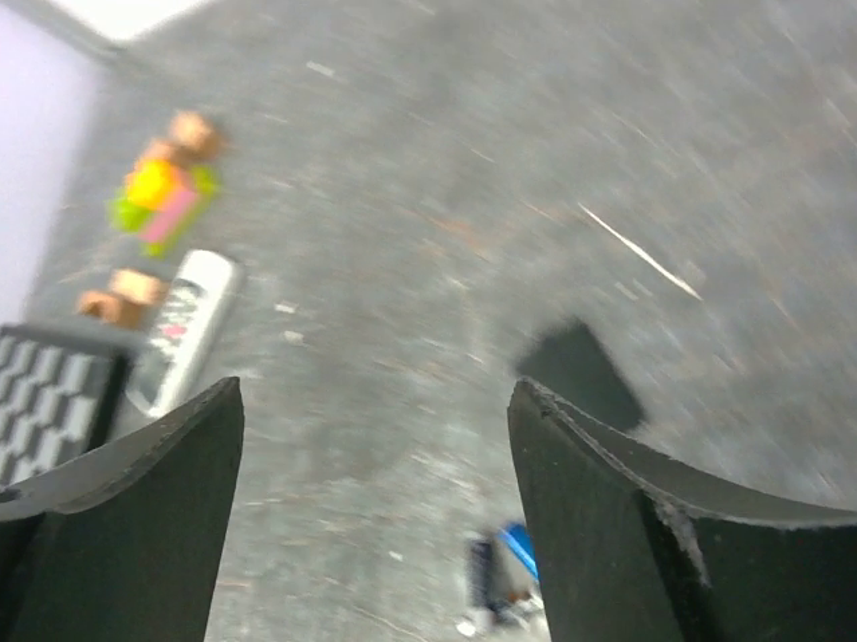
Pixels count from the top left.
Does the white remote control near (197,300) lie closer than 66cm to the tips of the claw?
Yes
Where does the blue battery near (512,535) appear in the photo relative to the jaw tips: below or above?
Below
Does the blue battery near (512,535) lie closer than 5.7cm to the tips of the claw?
No
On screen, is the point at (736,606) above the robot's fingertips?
No
